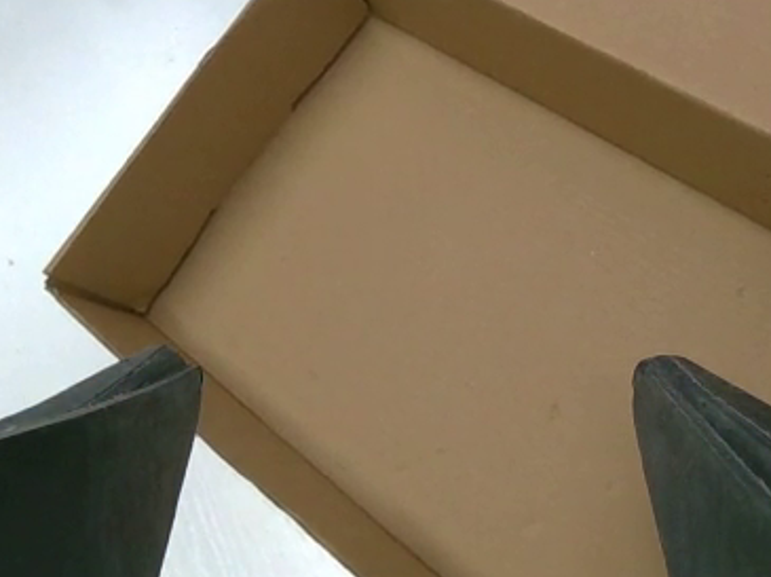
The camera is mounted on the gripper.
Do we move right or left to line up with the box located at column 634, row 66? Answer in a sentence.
To bring the tool in line with the box located at column 634, row 66, nudge it right.
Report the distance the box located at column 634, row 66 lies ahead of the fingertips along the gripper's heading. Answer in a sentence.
The fingertips would draw even with the box located at column 634, row 66 after a forward move of 15.4 centimeters.
